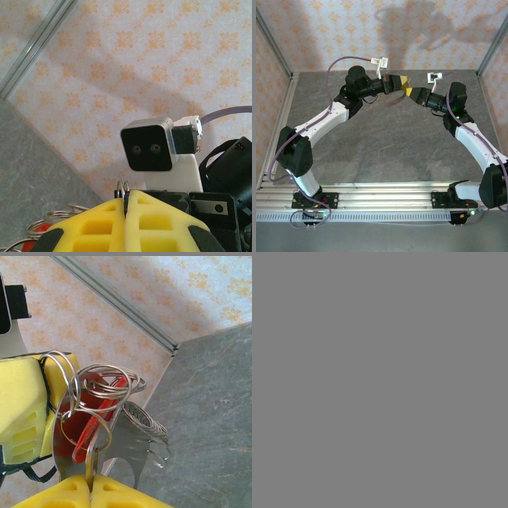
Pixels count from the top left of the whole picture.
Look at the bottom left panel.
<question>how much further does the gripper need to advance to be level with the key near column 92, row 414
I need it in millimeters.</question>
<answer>18 mm</answer>
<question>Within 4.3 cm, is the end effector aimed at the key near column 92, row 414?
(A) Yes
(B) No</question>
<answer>(A) Yes</answer>
